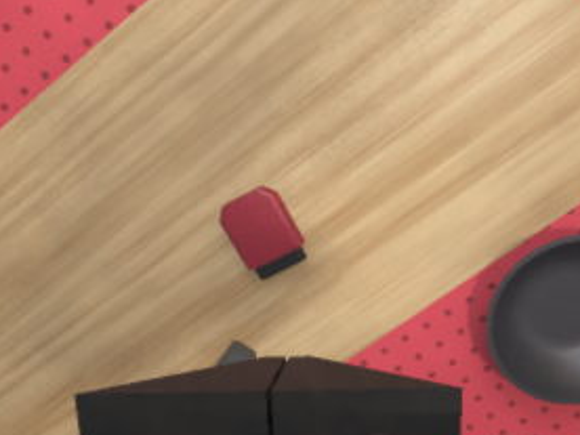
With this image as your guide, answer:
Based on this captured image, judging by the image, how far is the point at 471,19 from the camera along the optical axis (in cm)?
29.0

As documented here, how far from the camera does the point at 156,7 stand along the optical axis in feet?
0.99

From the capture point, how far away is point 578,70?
0.29 metres

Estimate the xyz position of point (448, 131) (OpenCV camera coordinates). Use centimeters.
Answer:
(7.9, -4.3, 30.6)

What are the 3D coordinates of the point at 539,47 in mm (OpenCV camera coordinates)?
(118, -81, 290)

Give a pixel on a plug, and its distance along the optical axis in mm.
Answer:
(263, 232), 319 mm

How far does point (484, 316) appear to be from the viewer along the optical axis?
33.3 centimetres

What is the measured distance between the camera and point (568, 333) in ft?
1.07

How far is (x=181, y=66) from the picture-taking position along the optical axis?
0.31 metres

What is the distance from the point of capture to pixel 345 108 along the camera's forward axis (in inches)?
12.07

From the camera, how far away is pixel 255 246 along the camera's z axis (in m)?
0.32
